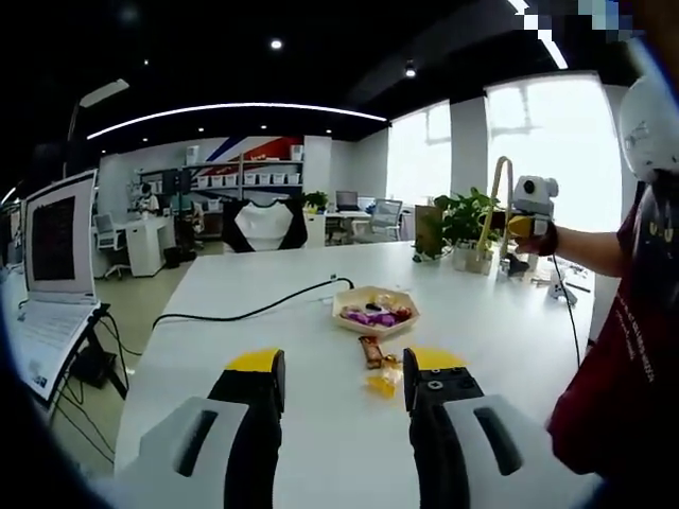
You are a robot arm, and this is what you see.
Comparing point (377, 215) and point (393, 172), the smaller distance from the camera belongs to point (377, 215).
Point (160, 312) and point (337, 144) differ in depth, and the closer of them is point (160, 312).
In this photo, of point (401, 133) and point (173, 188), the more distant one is point (401, 133).
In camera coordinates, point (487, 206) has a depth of 2.8 feet.
